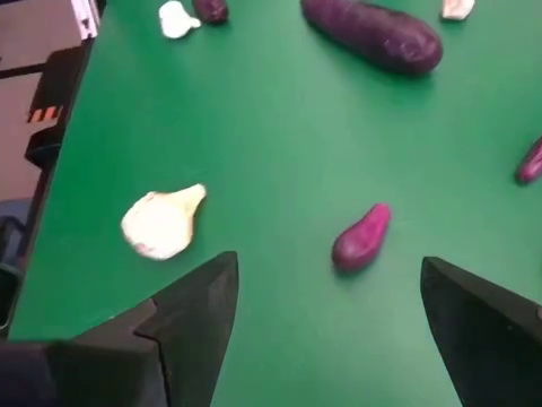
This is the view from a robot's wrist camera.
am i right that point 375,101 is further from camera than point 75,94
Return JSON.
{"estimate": false}

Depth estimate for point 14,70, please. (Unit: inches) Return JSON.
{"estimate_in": 82.7}

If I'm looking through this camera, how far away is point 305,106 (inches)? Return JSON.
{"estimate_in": 12.5}

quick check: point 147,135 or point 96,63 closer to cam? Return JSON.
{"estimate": "point 147,135"}

